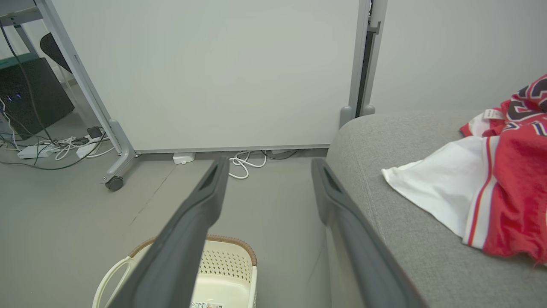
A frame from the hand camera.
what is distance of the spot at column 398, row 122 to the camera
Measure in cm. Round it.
40 cm
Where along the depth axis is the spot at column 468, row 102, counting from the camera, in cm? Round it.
68 cm
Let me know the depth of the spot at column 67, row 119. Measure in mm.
1667 mm
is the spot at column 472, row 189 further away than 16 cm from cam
Yes
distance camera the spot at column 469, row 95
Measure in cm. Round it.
67 cm
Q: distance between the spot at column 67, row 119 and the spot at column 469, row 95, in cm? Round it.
256 cm
